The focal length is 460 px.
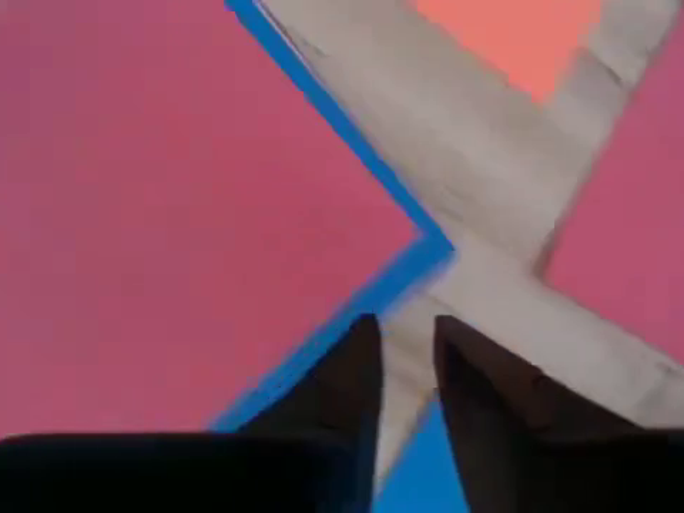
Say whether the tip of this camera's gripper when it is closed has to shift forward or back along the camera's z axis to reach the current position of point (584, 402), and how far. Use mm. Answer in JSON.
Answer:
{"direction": "back", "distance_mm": 44}

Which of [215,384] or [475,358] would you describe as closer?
[475,358]

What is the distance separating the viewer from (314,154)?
0.804 feet

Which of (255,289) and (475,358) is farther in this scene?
(255,289)

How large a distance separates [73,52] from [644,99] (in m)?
0.307

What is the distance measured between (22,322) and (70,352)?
1.04 inches

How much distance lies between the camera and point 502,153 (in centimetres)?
25.8

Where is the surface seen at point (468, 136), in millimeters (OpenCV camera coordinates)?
(70, -67, 254)

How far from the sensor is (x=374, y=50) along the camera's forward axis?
0.241 m

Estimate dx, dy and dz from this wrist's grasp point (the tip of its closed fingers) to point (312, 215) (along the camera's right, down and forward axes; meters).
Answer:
(-0.033, -0.041, 0.142)

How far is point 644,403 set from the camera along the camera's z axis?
0.295 m

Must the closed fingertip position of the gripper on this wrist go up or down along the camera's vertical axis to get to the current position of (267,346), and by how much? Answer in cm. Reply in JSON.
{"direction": "down", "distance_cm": 3.0}

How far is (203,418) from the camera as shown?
0.259m

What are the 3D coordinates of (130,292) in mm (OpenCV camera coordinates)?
(-108, 19, 244)

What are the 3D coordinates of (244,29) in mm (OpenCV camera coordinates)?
(-48, -112, 232)

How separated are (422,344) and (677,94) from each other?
0.215m

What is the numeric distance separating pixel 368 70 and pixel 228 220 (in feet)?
0.349

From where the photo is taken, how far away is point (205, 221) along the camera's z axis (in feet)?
0.799

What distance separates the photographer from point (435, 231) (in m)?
0.260

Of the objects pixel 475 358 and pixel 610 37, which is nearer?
pixel 475 358

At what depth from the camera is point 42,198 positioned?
0.232 metres

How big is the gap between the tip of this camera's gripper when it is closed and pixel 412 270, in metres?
0.155

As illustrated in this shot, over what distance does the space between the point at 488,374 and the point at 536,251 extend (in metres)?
0.218

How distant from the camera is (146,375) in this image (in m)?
0.251

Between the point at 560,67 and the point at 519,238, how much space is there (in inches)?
3.90
